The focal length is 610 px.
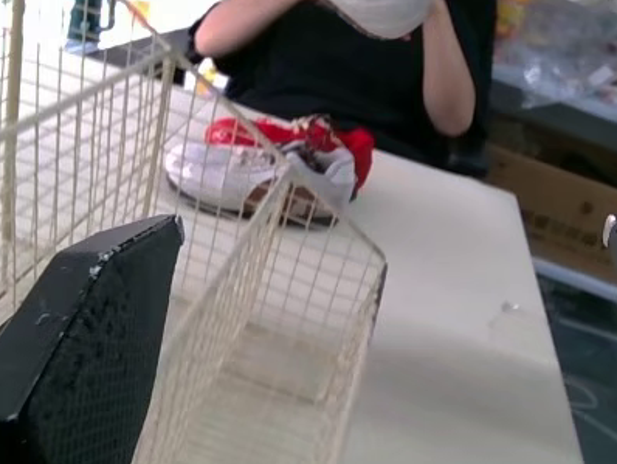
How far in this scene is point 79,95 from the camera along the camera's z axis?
0.237m

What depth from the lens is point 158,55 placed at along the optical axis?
0.281 m

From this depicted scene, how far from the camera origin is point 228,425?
1.161ft

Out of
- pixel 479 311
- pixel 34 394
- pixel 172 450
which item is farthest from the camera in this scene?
pixel 479 311

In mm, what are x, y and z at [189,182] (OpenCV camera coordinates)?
(-100, -43, 523)

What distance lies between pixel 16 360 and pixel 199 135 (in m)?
0.606

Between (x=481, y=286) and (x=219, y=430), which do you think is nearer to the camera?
(x=219, y=430)

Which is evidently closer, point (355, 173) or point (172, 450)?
point (172, 450)

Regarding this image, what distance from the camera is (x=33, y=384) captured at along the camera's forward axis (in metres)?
0.060

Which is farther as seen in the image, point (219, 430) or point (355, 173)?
point (355, 173)

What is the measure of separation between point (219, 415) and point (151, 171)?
0.470ft

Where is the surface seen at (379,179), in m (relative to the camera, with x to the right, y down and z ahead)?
(0.081, -0.061, 0.693)

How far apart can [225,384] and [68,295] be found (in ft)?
1.051

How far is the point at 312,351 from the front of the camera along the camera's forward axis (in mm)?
421

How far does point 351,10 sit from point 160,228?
24.9cm

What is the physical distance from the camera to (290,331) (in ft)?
1.418

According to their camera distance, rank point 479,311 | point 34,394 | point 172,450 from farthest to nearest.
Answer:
1. point 479,311
2. point 172,450
3. point 34,394

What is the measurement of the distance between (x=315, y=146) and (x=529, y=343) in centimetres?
26.3

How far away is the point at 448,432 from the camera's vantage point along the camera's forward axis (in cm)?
39.4

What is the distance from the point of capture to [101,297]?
72 mm

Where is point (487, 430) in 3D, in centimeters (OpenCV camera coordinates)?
(11.8, 13.0, 40.5)

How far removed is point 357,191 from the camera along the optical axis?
2.058 ft
